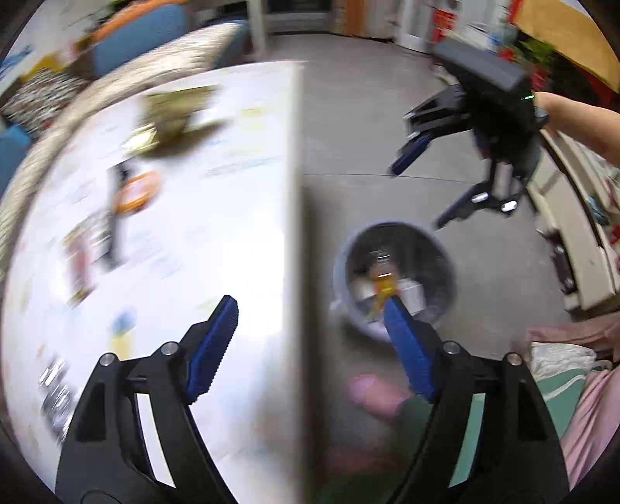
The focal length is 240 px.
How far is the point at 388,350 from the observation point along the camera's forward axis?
0.56m

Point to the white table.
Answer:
(217, 240)

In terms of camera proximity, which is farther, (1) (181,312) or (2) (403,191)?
(2) (403,191)

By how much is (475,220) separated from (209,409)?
3.128ft

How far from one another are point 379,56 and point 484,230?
178.0cm

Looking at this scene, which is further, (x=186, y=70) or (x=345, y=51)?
(x=345, y=51)

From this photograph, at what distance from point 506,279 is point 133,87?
1573 mm

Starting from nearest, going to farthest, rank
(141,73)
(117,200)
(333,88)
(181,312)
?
(181,312) → (117,200) → (141,73) → (333,88)

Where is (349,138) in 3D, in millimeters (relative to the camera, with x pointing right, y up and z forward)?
(157, 443, 948)

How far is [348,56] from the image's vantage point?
4.941ft

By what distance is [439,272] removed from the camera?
453mm

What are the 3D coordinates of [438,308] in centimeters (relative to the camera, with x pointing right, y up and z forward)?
(25.1, -13.2, 41.8)

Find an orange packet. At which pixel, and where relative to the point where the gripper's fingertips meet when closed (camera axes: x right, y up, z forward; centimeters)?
[135, 191], offset (-22.4, 9.9, 10.9)

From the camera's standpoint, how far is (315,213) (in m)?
0.77

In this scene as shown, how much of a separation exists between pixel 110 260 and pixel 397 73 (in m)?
1.91

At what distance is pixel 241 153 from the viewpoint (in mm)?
260

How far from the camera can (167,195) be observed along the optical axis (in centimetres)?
23.3

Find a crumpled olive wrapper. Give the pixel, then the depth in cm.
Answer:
[174,113], 25.4 cm

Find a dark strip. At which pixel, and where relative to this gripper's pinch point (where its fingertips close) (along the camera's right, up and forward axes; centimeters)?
(114,216), offset (-24.7, 6.6, 9.3)

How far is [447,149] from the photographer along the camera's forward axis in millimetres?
935

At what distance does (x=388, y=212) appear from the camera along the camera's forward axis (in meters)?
0.77
